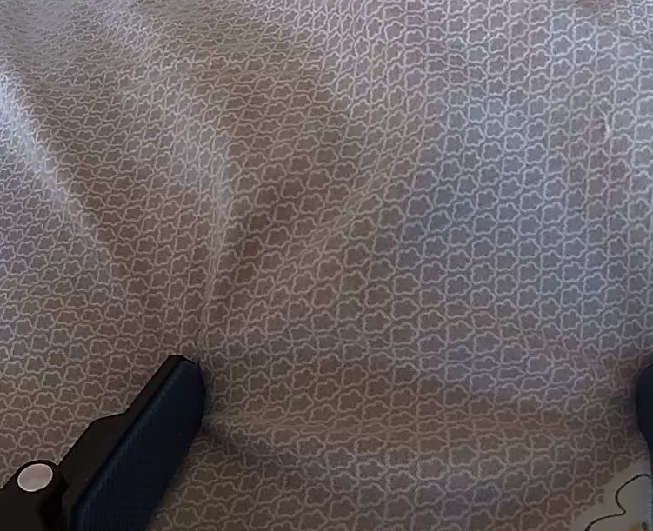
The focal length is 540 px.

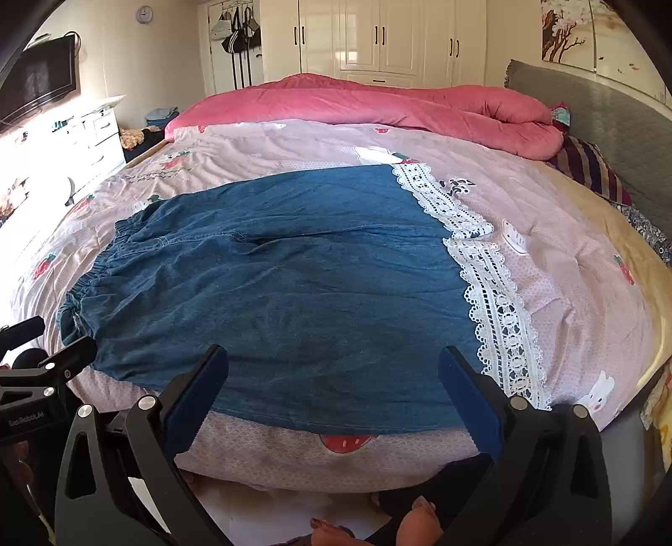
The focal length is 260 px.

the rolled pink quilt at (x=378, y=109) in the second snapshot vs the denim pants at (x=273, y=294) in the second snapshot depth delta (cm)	43.2
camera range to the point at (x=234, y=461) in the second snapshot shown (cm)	15.7
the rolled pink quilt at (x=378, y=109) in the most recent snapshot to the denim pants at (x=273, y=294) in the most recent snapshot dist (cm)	69.7
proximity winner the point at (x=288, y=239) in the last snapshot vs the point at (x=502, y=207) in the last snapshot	point at (x=288, y=239) in the last snapshot
